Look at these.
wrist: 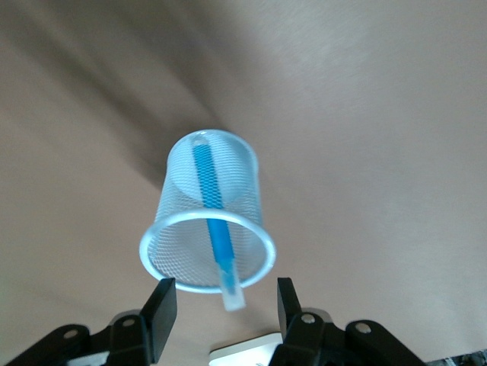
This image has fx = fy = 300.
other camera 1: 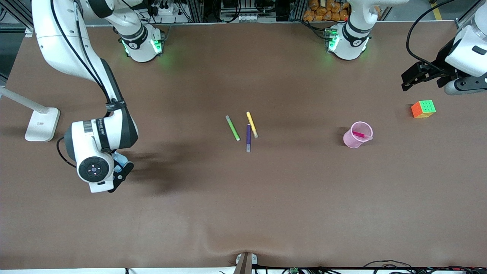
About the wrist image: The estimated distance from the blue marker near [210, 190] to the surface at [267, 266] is 6.5 cm.
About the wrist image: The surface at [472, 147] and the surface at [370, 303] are 26.6 cm apart.
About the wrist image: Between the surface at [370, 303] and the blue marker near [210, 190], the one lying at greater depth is the surface at [370, 303].
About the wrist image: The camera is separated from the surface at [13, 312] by 41.7 cm.
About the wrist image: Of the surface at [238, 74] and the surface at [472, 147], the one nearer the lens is the surface at [238, 74].
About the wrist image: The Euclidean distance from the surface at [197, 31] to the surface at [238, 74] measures 3.8 cm.
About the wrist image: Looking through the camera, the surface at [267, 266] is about 19.7 cm away.
